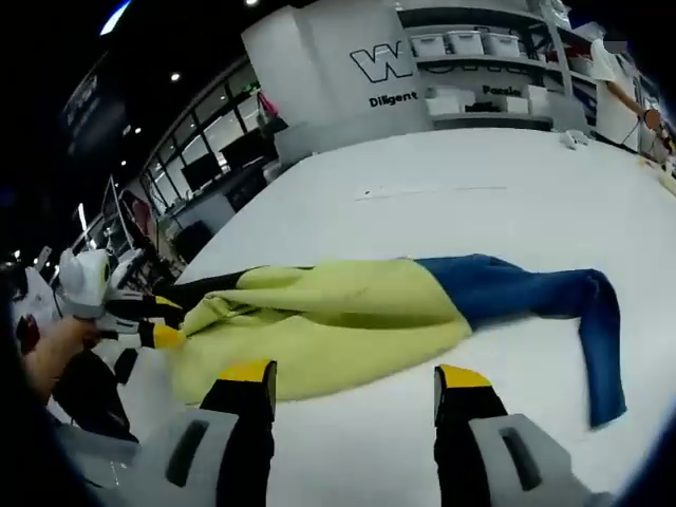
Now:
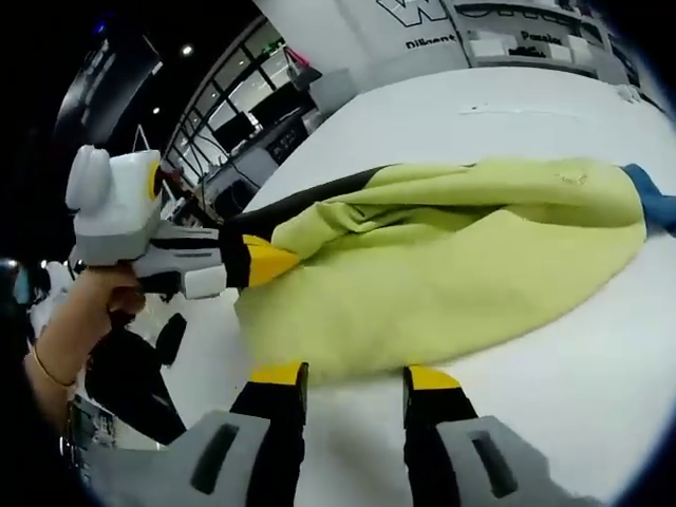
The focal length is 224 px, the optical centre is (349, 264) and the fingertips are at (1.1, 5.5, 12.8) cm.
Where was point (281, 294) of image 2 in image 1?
[186, 351]
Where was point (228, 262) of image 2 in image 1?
[141, 332]
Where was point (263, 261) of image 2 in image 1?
[160, 335]
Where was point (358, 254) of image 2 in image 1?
[228, 330]
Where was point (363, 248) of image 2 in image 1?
[230, 327]
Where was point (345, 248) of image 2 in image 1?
[222, 325]
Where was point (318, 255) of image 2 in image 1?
[206, 328]
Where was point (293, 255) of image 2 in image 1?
[181, 332]
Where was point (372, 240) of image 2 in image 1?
[236, 322]
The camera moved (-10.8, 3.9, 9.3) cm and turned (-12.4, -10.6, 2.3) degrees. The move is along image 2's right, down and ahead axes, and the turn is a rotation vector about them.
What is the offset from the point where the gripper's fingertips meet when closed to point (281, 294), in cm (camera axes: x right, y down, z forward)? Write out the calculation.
Same point in image 1: (186, 351)
Lens distortion: too large to triangulate
Depth by eye ≈ 18.2 cm
Right of the camera ≈ -5.8 cm
Down from the camera ≈ 2.5 cm
Offset = (right, down, depth) - fingertips = (-5.8, 2.5, 18.2) - (1.1, 5.5, 12.8) = (-6.9, -3.0, 5.4) cm
Between the fingers? no
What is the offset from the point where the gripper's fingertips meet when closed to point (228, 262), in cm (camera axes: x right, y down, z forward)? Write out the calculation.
Same point in image 1: (141, 332)
Lens distortion: too large to triangulate
Depth by eye ≈ 14.9 cm
Right of the camera ≈ -9.0 cm
Down from the camera ≈ -0.1 cm
Offset = (right, down, depth) - fingertips = (-9.0, -0.1, 14.9) - (1.1, 5.5, 12.8) = (-10.1, -5.6, 2.1) cm
Between the fingers? no
